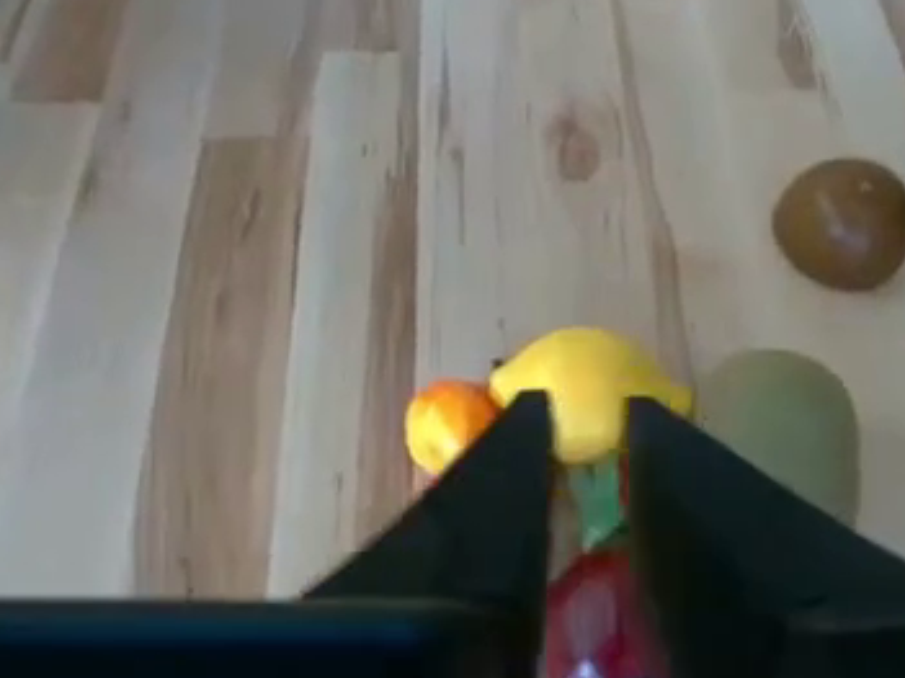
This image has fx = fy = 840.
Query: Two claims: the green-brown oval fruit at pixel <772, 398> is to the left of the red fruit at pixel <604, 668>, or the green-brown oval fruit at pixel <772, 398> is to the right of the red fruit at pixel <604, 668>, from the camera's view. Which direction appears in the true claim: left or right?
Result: right
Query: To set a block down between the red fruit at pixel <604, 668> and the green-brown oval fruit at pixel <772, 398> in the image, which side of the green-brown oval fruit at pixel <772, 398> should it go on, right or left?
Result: left
